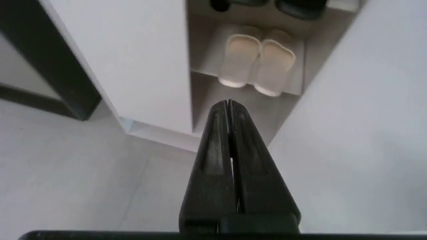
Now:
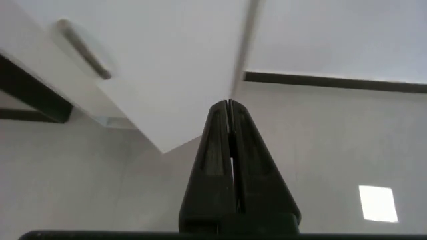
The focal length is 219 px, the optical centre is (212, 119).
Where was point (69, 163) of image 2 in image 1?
[79, 164]
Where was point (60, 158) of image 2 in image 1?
[71, 156]
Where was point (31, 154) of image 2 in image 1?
[41, 147]
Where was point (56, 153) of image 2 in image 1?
[68, 150]
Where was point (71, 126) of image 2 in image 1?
[91, 125]
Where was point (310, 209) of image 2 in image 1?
out of view
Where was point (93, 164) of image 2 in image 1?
[105, 169]
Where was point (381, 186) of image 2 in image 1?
out of view
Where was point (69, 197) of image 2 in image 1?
[71, 202]
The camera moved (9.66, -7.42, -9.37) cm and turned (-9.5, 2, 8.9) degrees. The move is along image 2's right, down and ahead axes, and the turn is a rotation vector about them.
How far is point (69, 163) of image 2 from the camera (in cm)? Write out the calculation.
Match in image 1: (79, 164)
Lens distortion: small
Corrected for the turn = (79, 164) rotated by (9.5, -2, -8.9) degrees = (78, 148)
Shift in y = 148 - 163 = -15 px
Pixels from centre = 148 - 119 = 29 px
Depth = (focal length * move down - pixels from centre * move ahead) / shift = (219 * (-7.42) - 29 * (-9.37)) / (-15) = (-1624.98 - (-271.73)) / (-15) = -1353.25 / (-15) = 90.2 cm
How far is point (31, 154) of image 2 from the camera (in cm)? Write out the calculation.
Match in image 1: (41, 147)
Lens distortion: small
Corrected for the turn = (41, 147) rotated by (9.5, -2, -8.9) degrees = (35, 138)
Shift in y = 138 - 154 = -16 px
Pixels from centre = 138 - 119 = 19 px
Depth = (focal length * move down - pixels from centre * move ahead) / shift = (219 * (-7.42) - 19 * (-9.37)) / (-16) = (-1624.98 - (-178.03)) / (-16) = -1446.95 / (-16) = 90.4 cm
